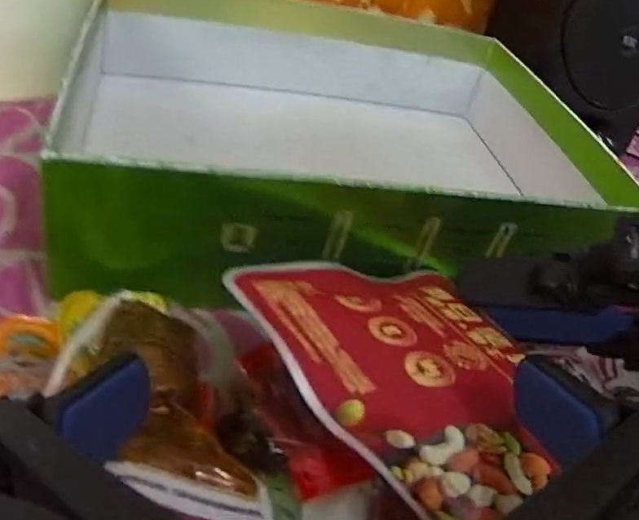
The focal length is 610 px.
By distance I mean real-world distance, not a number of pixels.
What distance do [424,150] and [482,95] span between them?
0.074 meters

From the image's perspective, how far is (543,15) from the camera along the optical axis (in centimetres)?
39.1

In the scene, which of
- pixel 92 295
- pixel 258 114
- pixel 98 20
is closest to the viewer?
pixel 92 295

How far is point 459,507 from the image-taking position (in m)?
0.128

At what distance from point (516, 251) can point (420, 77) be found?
0.203 m

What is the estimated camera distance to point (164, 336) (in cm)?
17.5

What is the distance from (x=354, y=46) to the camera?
38.5 centimetres

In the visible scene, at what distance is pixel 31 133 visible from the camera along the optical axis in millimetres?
293

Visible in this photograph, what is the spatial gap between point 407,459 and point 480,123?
1.072ft

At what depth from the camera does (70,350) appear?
6.36 inches

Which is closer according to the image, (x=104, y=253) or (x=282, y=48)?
(x=104, y=253)

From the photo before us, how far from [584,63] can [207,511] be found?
38.9 cm

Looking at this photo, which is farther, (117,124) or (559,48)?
(559,48)

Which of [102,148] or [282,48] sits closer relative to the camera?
[102,148]

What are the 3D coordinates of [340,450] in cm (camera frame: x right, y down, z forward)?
(0.5, 5.0, 15.5)

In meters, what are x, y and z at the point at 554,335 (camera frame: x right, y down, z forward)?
(0.084, 0.028, 0.206)

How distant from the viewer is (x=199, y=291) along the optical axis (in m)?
0.228

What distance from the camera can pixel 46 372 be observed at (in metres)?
0.169

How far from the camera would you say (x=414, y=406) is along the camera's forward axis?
0.152 m

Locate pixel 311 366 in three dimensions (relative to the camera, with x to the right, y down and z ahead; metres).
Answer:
(-0.002, 0.028, 0.160)

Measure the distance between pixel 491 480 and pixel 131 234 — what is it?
14.1 cm

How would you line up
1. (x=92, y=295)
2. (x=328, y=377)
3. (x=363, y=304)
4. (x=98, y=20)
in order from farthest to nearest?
(x=98, y=20), (x=92, y=295), (x=363, y=304), (x=328, y=377)

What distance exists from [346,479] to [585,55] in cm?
35.8
